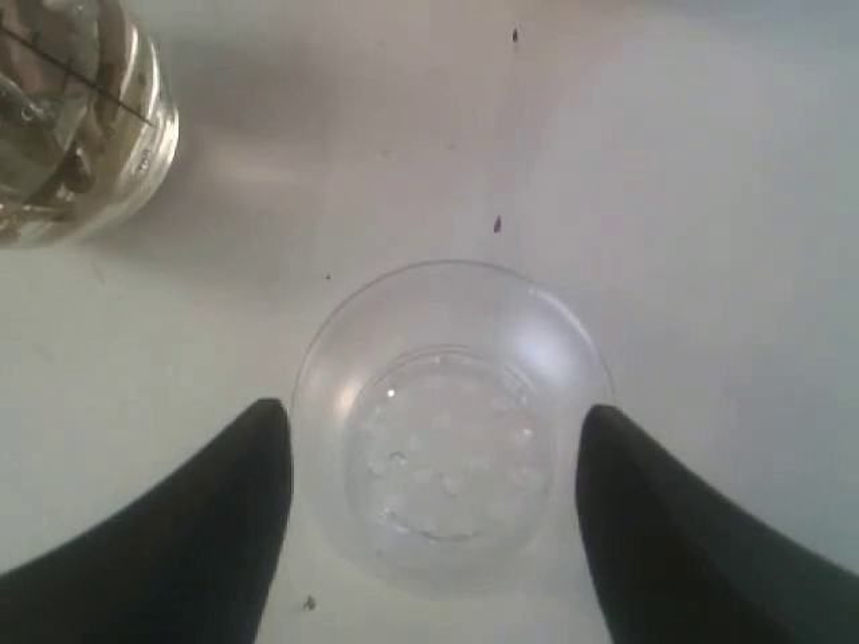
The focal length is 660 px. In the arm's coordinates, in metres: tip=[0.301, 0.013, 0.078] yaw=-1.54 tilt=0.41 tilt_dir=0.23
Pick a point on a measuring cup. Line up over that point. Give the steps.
Measuring cup: at (87, 110)
Spot straight below the gripper: (449, 419)
Gap right in the image ≈ -0.086 m
Gap up in the image ≈ 0.077 m
Image right, in the arm's axes = (cos(yaw), sin(yaw)) = (cos(-1.54), sin(-1.54)) = (0.031, -1.000)
Image up, in the arm's axes = (-sin(yaw), cos(yaw)) = (1.000, 0.031)
Move = gap right × image right + gap up × image up = -0.086 × (0.031, -1.000) + 0.077 × (1.000, 0.031) = (0.074, 0.088) m
Target = tip + move = (0.301, 0.013) + (0.074, 0.088) = (0.375, 0.101) m
Length of the move = √(0.074² + 0.088²) = 0.115 m
Already lined up (within 0.02 m)? 0.115 ≥ 0.02, so no
